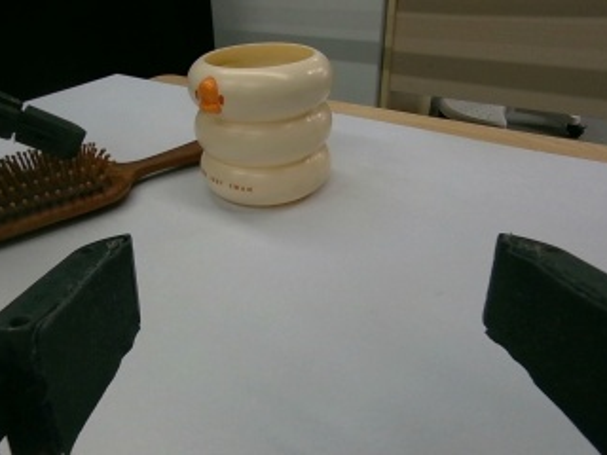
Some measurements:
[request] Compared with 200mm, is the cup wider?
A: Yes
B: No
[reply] B
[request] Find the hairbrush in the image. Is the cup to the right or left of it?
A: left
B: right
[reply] B
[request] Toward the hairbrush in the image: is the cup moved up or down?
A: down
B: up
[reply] A
